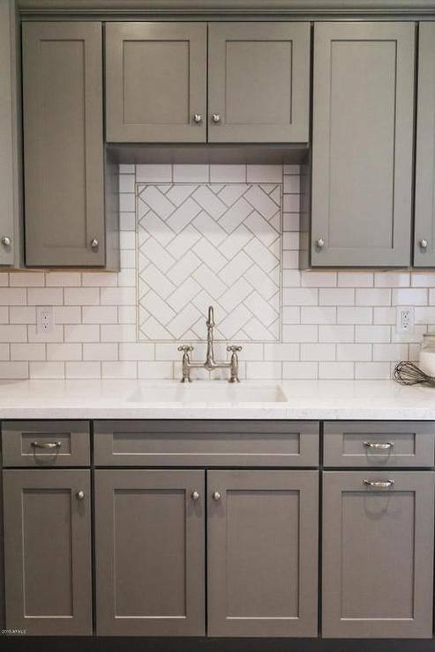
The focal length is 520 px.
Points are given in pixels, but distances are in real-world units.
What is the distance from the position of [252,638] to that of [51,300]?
66.1 inches

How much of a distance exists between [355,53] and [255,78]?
1.35ft

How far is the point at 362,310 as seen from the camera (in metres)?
2.51

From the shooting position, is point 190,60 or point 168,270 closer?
point 190,60

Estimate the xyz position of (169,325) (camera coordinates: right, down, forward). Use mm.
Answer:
(-228, -2, 2508)

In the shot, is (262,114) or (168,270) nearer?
(262,114)

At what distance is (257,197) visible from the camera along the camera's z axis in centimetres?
247

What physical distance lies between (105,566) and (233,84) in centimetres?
192

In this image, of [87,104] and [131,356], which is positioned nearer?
[87,104]

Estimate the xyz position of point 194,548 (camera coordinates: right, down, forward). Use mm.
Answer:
(-84, 817, 1919)

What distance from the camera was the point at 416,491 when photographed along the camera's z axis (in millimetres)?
1903

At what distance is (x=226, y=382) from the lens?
2.47 m

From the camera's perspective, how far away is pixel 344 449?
1903 mm

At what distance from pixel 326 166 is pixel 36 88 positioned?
3.98 ft

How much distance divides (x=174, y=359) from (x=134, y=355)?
192 millimetres

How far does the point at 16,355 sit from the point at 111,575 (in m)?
1.13

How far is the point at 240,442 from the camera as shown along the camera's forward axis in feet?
6.24

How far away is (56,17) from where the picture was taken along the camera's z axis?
82.6 inches

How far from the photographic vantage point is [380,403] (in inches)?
77.0

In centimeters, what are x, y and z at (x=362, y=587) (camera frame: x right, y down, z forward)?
(53, 96, 192)

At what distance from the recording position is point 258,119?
2.11 metres
